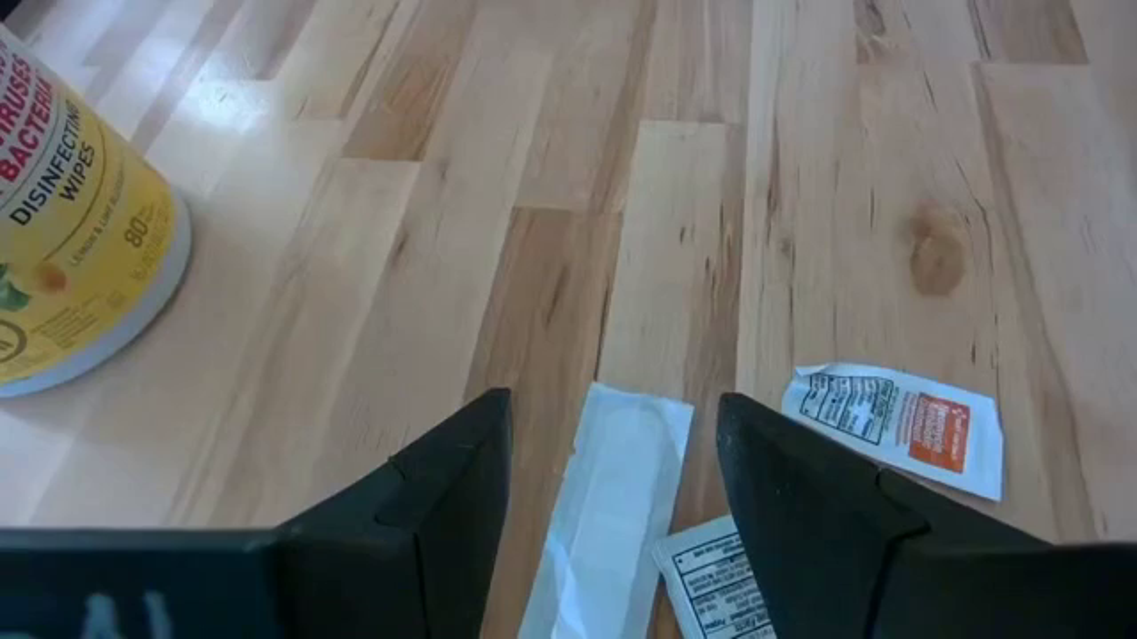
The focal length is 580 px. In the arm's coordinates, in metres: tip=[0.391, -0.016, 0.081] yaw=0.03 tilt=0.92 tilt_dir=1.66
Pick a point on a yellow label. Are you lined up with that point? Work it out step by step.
Yellow label: pixel (84, 194)
Going straight down, the gripper lands at: (628, 519)
Error right in the image ≈ -0.167 m
Error up in the image ≈ 0.090 m
Image right, in the arm's axes = (cos(yaw), sin(yaw)) = (cos(0.03), sin(0.03)) = (1.000, 0.030)
Image up, in the arm's axes = (-sin(yaw), cos(yaw)) = (-0.030, 1.000)
Move = error right * image right + error up * image up = -0.167 * (1.000, 0.030) + 0.090 * (-0.030, 1.000) = (-0.170, 0.085) m
Goal = tip + move = (0.391, -0.016) + (-0.170, 0.085) = (0.221, 0.069) m
Distance to move = sqrt((-0.170)^2 + 0.085^2) = 0.190 m
Lined up (within 0.02 m)? 0.190 >= 0.02, so no
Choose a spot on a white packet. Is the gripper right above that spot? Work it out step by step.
White packet: pixel (910, 419)
Going straight down, the gripper lands at: (628, 519)
Error right in the image ≈ 0.087 m
Error up in the image ≈ 0.026 m
Image right, in the arm's axes = (cos(yaw), sin(yaw)) = (cos(0.03), sin(0.03)) = (1.000, 0.030)
Image up, in the arm's axes = (-sin(yaw), cos(yaw)) = (-0.030, 1.000)
Move = error right * image right + error up * image up = 0.087 * (1.000, 0.030) + 0.026 * (-0.030, 1.000) = (0.086, 0.029) m
Goal = tip + move = (0.391, -0.016) + (0.086, 0.029) = (0.477, 0.013) m
Distance to move = sqrt(0.086^2 + 0.029^2) = 0.091 m
Lined up (within 0.02 m)? 0.091 >= 0.02, so no
